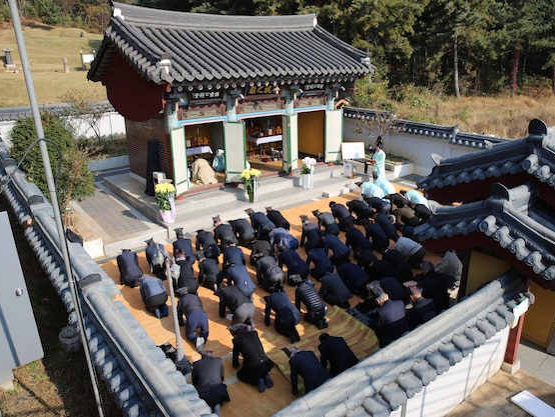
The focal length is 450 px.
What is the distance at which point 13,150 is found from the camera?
44.6 ft

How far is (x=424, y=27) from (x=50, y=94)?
1140 inches

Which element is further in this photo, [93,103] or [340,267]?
[93,103]

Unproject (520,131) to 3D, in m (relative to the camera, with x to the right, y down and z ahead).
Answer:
(11.93, -3.77, 21.74)

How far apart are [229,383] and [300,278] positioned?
326 centimetres

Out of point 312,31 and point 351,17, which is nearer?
point 312,31

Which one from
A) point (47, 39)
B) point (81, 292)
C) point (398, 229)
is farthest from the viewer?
point (47, 39)

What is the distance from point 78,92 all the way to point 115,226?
67.2ft

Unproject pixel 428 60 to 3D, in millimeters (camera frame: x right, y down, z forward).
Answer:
(11486, -11216, 33837)

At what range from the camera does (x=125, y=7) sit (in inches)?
589

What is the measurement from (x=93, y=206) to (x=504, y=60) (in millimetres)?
35658

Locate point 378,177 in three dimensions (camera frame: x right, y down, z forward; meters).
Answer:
(3.52, -1.07, 15.51)

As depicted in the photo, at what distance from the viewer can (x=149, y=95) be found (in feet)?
48.0

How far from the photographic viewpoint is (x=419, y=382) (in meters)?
4.67

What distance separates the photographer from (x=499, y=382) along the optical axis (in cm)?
646

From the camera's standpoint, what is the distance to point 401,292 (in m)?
8.73

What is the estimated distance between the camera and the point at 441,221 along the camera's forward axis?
6.21 metres

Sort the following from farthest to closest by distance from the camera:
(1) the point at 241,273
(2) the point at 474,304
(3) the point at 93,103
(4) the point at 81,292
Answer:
(3) the point at 93,103 > (1) the point at 241,273 > (4) the point at 81,292 > (2) the point at 474,304

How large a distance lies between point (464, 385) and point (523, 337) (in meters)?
1.90

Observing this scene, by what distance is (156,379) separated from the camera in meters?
4.62

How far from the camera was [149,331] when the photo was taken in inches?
356

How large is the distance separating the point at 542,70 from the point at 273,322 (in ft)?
129

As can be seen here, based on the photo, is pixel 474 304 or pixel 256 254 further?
pixel 256 254
